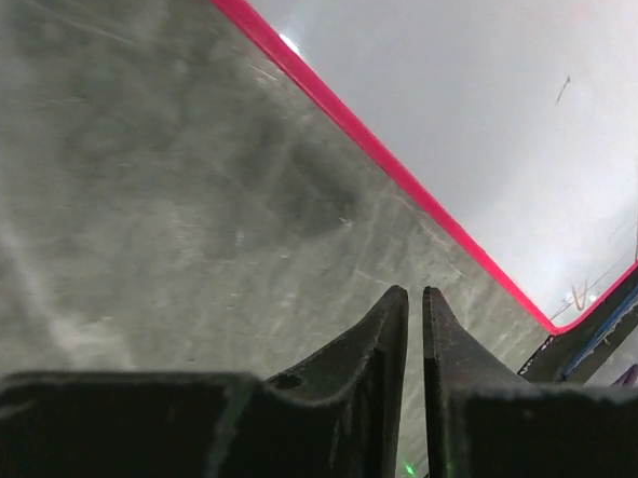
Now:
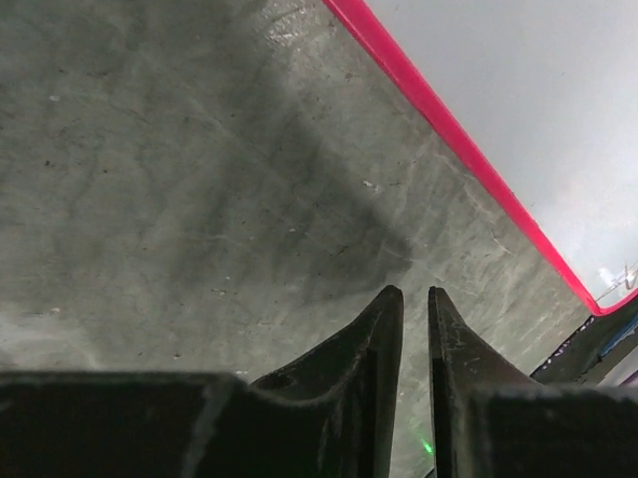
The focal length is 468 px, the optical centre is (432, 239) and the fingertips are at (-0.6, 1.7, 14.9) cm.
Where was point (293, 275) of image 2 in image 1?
[285, 293]
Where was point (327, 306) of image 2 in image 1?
[312, 321]
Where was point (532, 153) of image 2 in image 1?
[474, 194]
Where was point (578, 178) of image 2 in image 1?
[515, 212]
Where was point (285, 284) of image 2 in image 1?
[279, 301]
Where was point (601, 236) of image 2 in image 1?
[545, 261]
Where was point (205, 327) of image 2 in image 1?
[215, 336]
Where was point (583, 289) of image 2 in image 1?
[536, 309]
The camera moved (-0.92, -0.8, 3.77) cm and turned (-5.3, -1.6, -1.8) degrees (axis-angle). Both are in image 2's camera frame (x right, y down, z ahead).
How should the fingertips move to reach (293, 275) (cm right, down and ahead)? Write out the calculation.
Match in image 1: (285, 293)
Lens distortion: small
With the camera's turn undone = (285, 293) rotated by (5.3, 1.6, 1.8) degrees = (299, 245)
Shift in y = 245 - 275 = -30 px
Pixels from centre = 245 - 239 = 6 px
Depth = (focal length * move down - pixels from centre * move ahead) / shift = (468 * (-0.8) - 6 * 3.77) / (-30) = (-374.4 - 22.62) / (-30) = -397.02 / (-30) = 13.2 cm
Right of the camera = (x - centre x) * depth / focal length = (293 - 432) * 13.2 / 468 = -3.9 cm
Down from the camera = (y - centre y) * depth / focal length = (275 - 239) * 13.2 / 468 = 1.0 cm
From the fingertips = (right, down, depth) - fingertips = (-3.9, 1.0, 13.2) - (-0.6, 1.7, 14.9) = (-3.3, -0.7, -1.7) cm
Is that point where the fingertips would close? maybe
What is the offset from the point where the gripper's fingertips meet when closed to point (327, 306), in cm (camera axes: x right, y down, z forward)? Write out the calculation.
Match in image 1: (312, 321)
Lens distortion: small
With the camera's turn undone = (312, 321) rotated by (5.3, 1.6, 1.8) degrees = (325, 273)
Shift in y = 273 - 306 = -33 px
Pixels from centre = 273 - 239 = 34 px
Depth = (focal length * move down - pixels from centre * move ahead) / shift = (468 * (-0.8) - 34 * 3.77) / (-33) = (-374.4 - 128.18) / (-33) = -502.58 / (-33) = 15.2 cm
Right of the camera = (x - centre x) * depth / focal length = (327 - 432) * 15.2 / 468 = -3.4 cm
Down from the camera = (y - centre y) * depth / focal length = (306 - 239) * 15.2 / 468 = 2.2 cm
From the fingertips = (right, down, depth) - fingertips = (-3.4, 2.2, 15.2) - (-0.6, 1.7, 14.9) = (-2.8, 0.5, 0.3) cm
Is that point where the fingertips would close? maybe
